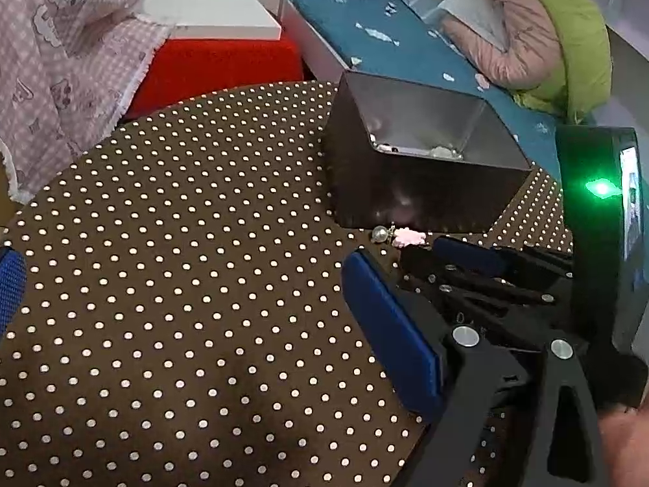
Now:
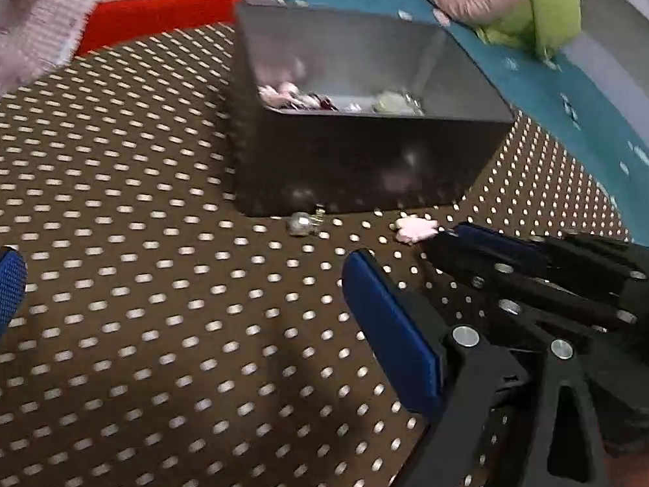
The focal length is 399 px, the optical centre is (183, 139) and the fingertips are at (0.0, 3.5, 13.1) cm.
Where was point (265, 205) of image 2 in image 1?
[356, 219]
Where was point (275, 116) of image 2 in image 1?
[382, 156]
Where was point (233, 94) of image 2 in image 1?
[328, 138]
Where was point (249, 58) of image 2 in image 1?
[359, 113]
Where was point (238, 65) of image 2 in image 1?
[336, 116]
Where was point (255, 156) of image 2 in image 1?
[350, 184]
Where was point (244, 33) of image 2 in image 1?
[350, 93]
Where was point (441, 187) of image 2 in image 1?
[474, 219]
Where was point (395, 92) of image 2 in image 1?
[445, 147]
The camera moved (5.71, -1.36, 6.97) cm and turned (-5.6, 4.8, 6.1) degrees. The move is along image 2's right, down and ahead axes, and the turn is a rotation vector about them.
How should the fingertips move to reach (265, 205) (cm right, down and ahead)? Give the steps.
Same point in image 1: (356, 219)
Lens distortion: too large to triangulate
Depth by eye ≈ 18.3 cm
Right of the camera = (x - centre x) × depth / focal length = (265 - 183) × 18.3 / 399 = 3.8 cm
Down from the camera = (y - centre y) × depth / focal length = (205 - 139) × 18.3 / 399 = 3.0 cm
Offset = (right, down, depth) - fingertips = (3.8, 3.0, 18.3) - (0.0, 3.5, 13.1) = (3.8, -0.5, 5.2) cm
Between the fingers? no
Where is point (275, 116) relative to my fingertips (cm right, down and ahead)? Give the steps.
Same point in image 1: (382, 156)
Lens distortion: too large to triangulate
Depth by eye ≈ 14.5 cm
Right of the camera = (x - centre x) × depth / focal length = (275 - 183) × 14.5 / 399 = 3.3 cm
Down from the camera = (y - centre y) × depth / focal length = (116 - 139) × 14.5 / 399 = -0.8 cm
Offset = (right, down, depth) - fingertips = (3.3, -0.8, 14.5) - (0.0, 3.5, 13.1) = (3.3, -4.3, 1.4) cm
Between the fingers? no
